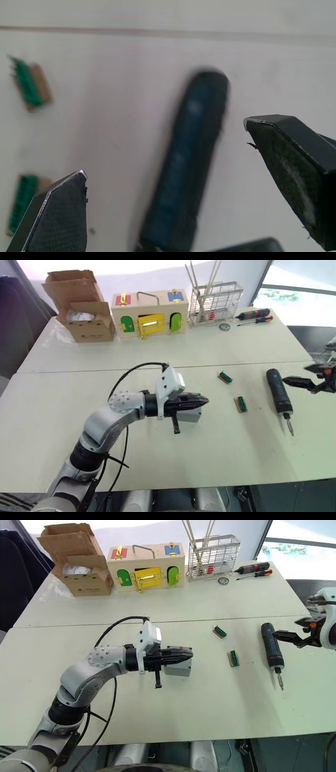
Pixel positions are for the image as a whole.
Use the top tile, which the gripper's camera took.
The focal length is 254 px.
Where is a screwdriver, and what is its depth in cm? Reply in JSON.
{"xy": [187, 170], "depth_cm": 17.6}
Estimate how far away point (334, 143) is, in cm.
6.7
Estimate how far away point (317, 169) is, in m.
0.061
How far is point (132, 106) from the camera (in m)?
0.213
